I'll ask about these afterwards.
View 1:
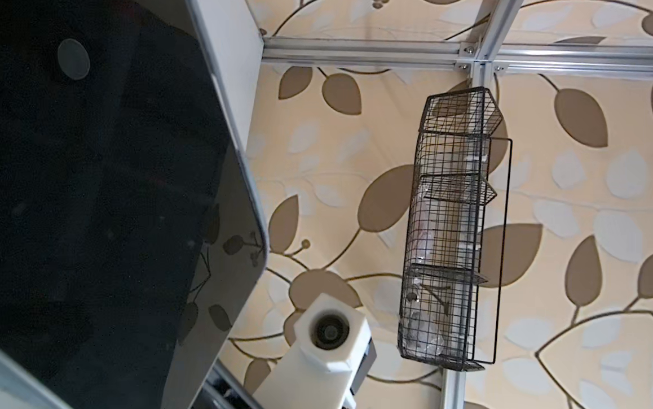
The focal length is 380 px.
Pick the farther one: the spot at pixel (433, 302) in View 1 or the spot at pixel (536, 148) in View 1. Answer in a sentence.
Comparing how far the spot at pixel (433, 302) in View 1 and the spot at pixel (536, 148) in View 1 are from the camera, the farther is the spot at pixel (536, 148) in View 1.
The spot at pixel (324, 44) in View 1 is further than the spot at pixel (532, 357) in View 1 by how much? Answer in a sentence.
The spot at pixel (324, 44) in View 1 is more remote from the camera than the spot at pixel (532, 357) in View 1 by 5.5 inches.
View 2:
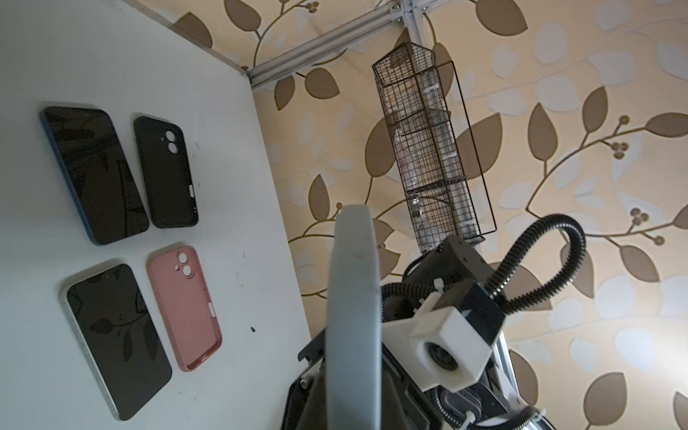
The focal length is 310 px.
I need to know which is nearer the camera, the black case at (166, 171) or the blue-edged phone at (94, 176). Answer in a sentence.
Of the two, the black case at (166, 171) and the blue-edged phone at (94, 176), the one nearest the camera is the blue-edged phone.
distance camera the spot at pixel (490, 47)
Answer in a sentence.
The spot at pixel (490, 47) has a depth from the camera of 25.8 inches.
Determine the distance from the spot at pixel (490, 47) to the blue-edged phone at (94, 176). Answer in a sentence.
The direct distance between the spot at pixel (490, 47) and the blue-edged phone at (94, 176) works out to 28.7 inches.
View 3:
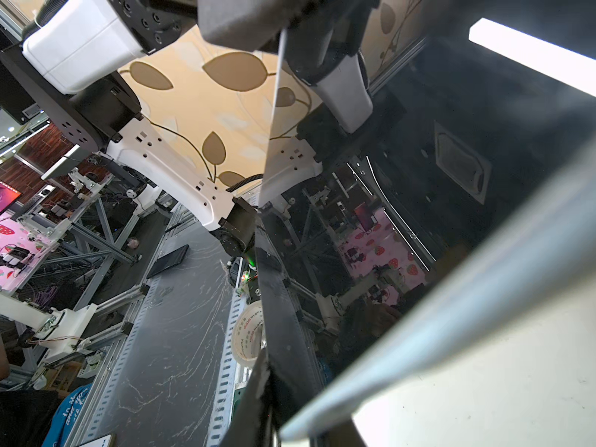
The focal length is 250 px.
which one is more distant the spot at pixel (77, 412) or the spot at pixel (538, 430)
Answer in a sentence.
Comparing the spot at pixel (538, 430) and the spot at pixel (77, 412), the more distant object is the spot at pixel (77, 412).
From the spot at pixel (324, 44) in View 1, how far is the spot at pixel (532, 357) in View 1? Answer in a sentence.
Measured in 3D, the distance from the spot at pixel (324, 44) in View 1 to the spot at pixel (532, 357) in View 1 is 25.0 inches.
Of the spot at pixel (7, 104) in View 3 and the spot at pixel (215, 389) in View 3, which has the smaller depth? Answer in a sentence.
Comparing the spot at pixel (7, 104) in View 3 with the spot at pixel (215, 389) in View 3, the nearer to the camera is the spot at pixel (215, 389) in View 3.
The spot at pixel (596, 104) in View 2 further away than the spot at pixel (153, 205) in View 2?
yes
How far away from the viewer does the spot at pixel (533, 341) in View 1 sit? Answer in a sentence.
The range from the camera to the spot at pixel (533, 341) in View 1 is 24.6 inches.
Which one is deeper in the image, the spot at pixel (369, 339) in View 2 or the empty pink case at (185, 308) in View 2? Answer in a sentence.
Between the empty pink case at (185, 308) in View 2 and the spot at pixel (369, 339) in View 2, the more distant from the lens is the empty pink case at (185, 308) in View 2.
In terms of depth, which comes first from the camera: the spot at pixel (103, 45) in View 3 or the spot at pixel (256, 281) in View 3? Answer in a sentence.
Checking the spot at pixel (103, 45) in View 3 against the spot at pixel (256, 281) in View 3, the one with less depth is the spot at pixel (103, 45) in View 3.
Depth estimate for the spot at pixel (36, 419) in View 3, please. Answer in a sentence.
The spot at pixel (36, 419) in View 3 is at a depth of 28.8 inches.
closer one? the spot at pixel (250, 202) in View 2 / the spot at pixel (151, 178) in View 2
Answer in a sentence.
Looking at the spot at pixel (250, 202) in View 2 and the spot at pixel (151, 178) in View 2, what sits nearer the lens is the spot at pixel (151, 178) in View 2.
